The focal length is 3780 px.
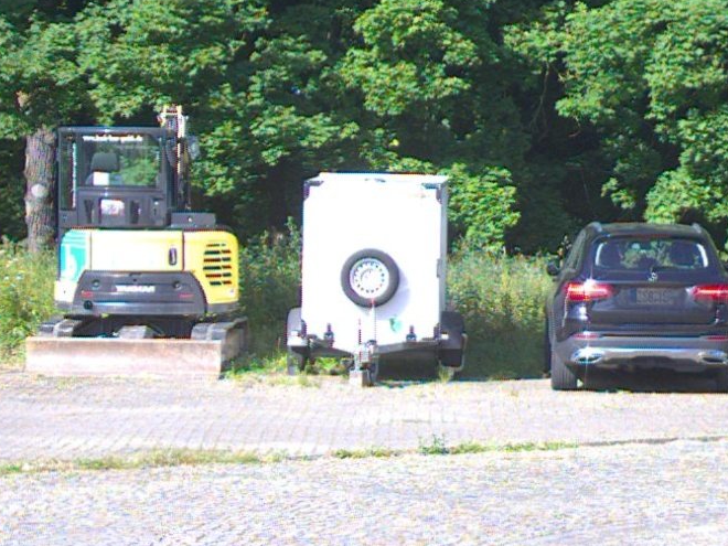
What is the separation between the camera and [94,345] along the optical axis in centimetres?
3825

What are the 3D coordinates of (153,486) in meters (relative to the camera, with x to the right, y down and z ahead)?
(-1.34, 1.36, 24.23)

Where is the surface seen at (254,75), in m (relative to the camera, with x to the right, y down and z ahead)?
(-1.42, -2.54, 49.08)

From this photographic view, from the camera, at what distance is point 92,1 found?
60345 mm

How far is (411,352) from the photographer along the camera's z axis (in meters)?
37.1

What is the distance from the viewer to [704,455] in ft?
91.9

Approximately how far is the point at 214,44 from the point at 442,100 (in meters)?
3.21

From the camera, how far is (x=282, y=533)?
20169 millimetres

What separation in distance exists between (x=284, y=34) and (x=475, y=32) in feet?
13.2

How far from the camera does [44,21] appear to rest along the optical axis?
49438 mm

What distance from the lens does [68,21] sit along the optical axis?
4985 centimetres

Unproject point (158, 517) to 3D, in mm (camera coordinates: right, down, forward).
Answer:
(-1147, 1357, 21086)

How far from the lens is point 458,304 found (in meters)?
37.8

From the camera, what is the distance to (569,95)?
5692cm
